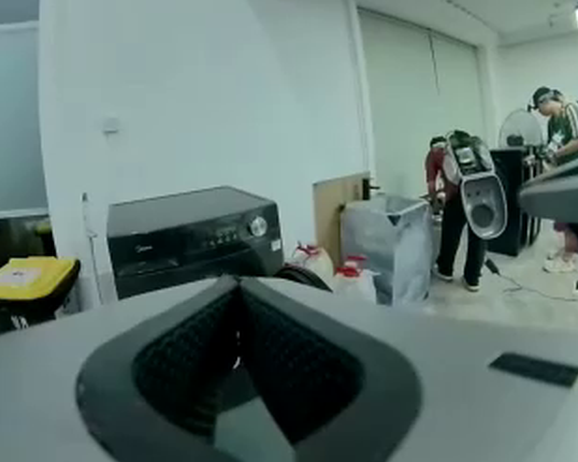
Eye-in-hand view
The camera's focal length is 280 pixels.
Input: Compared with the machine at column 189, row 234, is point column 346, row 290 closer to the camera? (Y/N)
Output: N
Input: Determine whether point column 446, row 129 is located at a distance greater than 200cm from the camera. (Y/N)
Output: Y
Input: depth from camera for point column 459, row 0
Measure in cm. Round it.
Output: 270
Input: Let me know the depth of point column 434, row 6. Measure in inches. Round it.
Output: 103
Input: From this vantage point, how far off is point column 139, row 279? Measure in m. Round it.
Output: 0.82
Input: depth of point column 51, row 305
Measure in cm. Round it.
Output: 103
